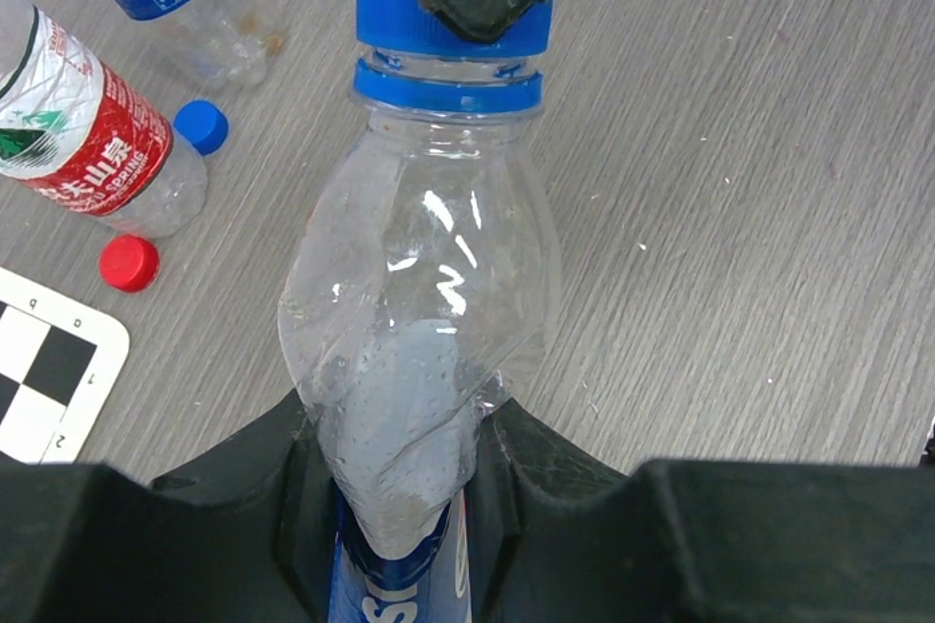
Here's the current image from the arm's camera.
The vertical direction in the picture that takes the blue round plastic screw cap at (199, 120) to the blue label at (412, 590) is down.
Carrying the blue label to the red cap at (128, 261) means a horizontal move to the left in the frame.
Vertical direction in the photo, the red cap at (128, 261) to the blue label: down.
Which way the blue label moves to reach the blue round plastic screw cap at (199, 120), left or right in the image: left.
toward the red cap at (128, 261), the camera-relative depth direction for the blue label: farther
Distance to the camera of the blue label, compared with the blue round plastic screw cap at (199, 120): closer.
